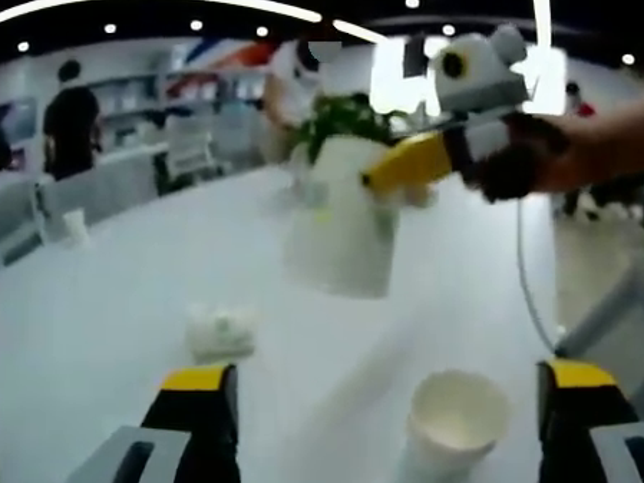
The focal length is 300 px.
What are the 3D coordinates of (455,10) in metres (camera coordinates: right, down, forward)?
(1.832, -3.544, 3.332)

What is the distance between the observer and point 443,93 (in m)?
0.222

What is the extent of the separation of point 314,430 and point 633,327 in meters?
0.385

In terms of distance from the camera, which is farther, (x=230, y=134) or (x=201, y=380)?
(x=230, y=134)

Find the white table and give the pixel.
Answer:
(91, 314)

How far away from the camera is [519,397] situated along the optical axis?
263 millimetres

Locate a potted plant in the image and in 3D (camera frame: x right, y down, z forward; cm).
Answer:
(346,121), at (5.7, -31.9, 76.7)

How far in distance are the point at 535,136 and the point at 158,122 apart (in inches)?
199.04

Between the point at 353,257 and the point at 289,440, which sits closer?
the point at 353,257

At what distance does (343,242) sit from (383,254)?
1.02 inches

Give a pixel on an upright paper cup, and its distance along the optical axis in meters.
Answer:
[458, 422], 0.169 meters

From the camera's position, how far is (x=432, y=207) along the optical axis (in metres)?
0.853

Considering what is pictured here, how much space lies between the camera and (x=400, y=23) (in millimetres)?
4168

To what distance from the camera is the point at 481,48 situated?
179mm

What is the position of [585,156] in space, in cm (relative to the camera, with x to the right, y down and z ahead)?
(21.6, -7.2, 17.7)

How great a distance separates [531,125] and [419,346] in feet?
0.983

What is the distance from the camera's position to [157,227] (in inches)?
30.30

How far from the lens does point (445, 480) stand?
7.80 inches

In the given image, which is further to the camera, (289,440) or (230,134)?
(230,134)

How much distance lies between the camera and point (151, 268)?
56.8 centimetres
